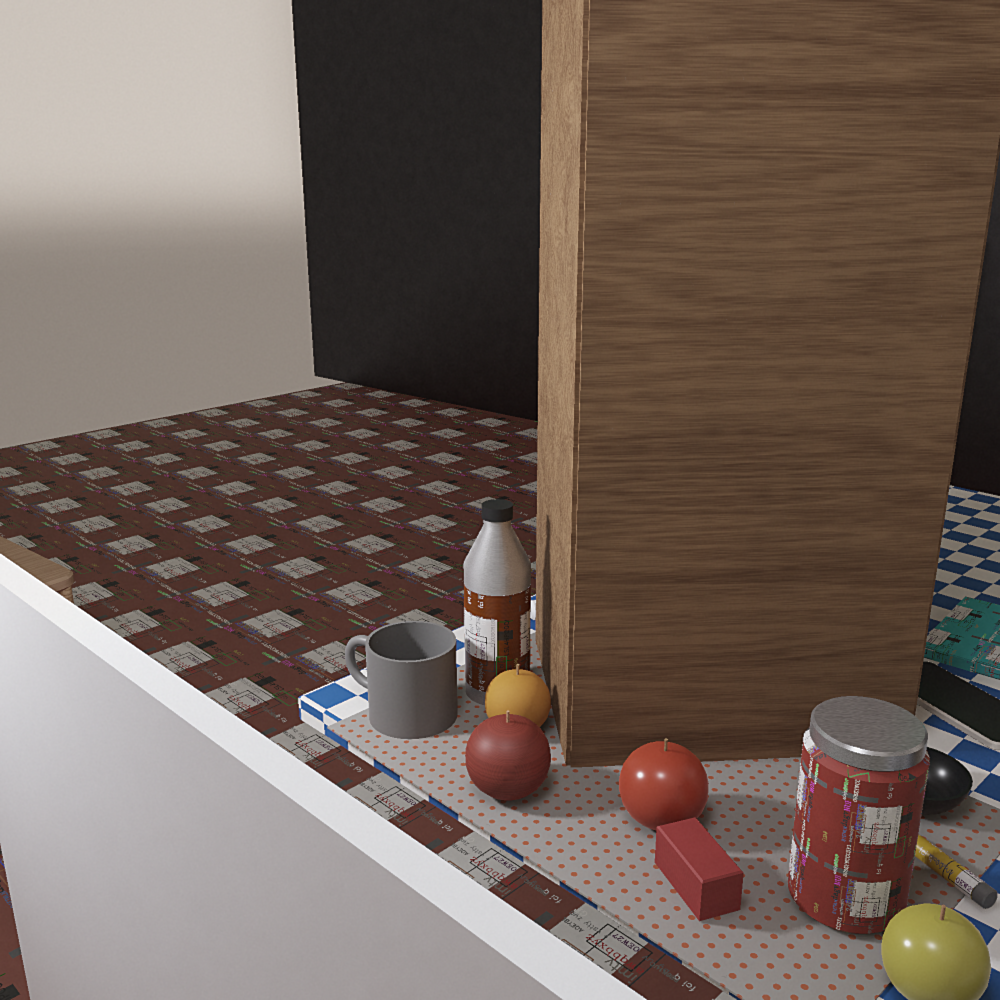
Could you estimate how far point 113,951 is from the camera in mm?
696

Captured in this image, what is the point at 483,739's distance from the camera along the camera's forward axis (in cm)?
84.0

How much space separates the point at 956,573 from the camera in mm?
1319

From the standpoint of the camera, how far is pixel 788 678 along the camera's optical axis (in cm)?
89.1

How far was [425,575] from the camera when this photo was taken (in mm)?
3361

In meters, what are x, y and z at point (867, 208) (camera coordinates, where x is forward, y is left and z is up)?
(0.764, -0.275, 0.218)

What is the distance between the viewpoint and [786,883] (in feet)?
2.50

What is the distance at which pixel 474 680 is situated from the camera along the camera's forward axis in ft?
3.29

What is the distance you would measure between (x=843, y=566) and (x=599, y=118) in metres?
0.41

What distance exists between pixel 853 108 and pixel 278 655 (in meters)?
2.38

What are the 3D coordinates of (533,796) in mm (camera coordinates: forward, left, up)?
(864, -28, -251)

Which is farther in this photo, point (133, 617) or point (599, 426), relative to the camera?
point (133, 617)

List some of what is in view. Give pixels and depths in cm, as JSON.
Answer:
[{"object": "block", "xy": [698, 869], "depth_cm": 72.3}, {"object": "bottle", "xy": [496, 601], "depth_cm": 96.6}]

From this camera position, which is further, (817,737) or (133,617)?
(133,617)

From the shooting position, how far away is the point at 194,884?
56.3cm

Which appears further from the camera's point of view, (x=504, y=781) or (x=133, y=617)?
(x=133, y=617)

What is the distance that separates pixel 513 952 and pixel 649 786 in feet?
1.45

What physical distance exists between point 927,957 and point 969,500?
1108mm
